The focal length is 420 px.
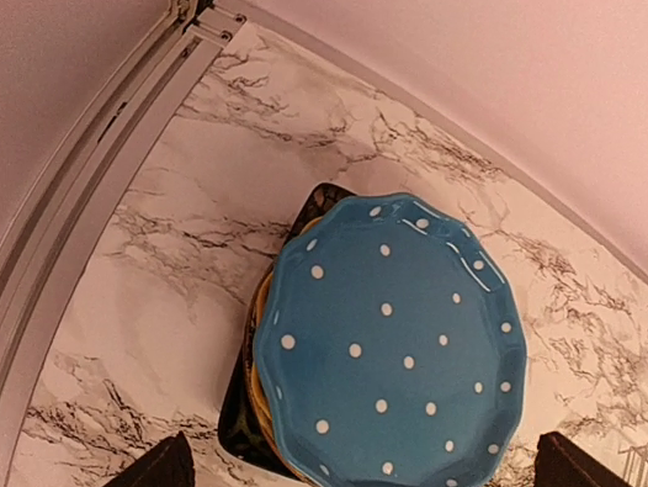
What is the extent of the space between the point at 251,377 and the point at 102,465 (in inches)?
4.63

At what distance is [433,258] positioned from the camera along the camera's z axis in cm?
27.2

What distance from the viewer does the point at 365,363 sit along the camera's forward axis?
226mm

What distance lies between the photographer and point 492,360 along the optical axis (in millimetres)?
269

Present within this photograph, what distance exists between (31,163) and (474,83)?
0.392 m

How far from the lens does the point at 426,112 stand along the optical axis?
391 millimetres

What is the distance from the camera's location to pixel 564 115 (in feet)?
1.179

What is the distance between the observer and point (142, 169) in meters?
0.268

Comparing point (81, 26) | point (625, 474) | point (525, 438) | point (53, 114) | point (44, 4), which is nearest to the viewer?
point (44, 4)

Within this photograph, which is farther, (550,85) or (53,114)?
(550,85)

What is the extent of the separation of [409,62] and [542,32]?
5.22 inches

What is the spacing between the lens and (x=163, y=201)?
0.879ft

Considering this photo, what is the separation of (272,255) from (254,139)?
0.298 ft

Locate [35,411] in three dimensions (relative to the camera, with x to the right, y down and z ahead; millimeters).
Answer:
(-177, 99, 198)

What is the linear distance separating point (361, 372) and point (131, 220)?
17.5 centimetres

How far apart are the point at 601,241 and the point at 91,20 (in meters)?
0.595

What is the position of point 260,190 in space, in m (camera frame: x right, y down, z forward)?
(-0.046, -0.038, 0.298)

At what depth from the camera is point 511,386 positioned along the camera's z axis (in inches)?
10.28

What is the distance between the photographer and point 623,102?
0.314 m

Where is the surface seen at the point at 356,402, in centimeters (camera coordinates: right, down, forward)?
(1.7, 8.7, 21.6)

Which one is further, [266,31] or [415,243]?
[266,31]

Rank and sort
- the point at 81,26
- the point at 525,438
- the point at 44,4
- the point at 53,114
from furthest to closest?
the point at 525,438
the point at 53,114
the point at 81,26
the point at 44,4

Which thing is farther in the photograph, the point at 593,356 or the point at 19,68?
the point at 593,356
